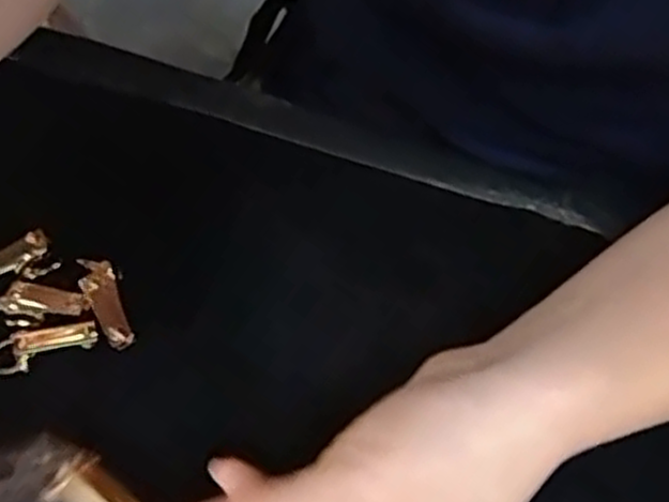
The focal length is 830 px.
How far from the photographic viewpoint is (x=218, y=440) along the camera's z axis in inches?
12.39

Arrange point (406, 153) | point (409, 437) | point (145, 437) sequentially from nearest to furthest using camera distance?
point (409, 437)
point (145, 437)
point (406, 153)

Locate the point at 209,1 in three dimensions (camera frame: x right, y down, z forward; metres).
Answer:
(-0.187, -0.372, 1.256)

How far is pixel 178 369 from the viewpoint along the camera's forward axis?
1.058 ft

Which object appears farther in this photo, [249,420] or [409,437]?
[249,420]

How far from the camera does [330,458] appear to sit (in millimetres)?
229

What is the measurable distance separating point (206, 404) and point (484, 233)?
12.8 cm

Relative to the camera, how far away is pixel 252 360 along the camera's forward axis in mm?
324

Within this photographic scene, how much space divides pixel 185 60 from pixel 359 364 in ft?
3.313

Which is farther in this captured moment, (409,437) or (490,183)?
(490,183)

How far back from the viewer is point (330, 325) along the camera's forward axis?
1.066 feet

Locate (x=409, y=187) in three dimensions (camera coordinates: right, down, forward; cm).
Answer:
(3.0, -2.5, 33.5)

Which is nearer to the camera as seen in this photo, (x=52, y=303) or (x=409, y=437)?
(x=409, y=437)

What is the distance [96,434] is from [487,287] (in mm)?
161

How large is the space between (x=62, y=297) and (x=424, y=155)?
0.155 m

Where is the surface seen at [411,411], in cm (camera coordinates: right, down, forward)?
(2.2, 4.6, 23.3)

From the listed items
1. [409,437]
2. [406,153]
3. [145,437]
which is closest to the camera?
[409,437]

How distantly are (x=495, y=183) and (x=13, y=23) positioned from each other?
0.191 metres

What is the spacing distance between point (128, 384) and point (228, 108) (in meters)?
0.121

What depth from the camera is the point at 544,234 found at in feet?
1.082

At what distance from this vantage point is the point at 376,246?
0.330 metres

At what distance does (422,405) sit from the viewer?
233 mm

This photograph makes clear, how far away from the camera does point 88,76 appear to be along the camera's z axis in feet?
1.146
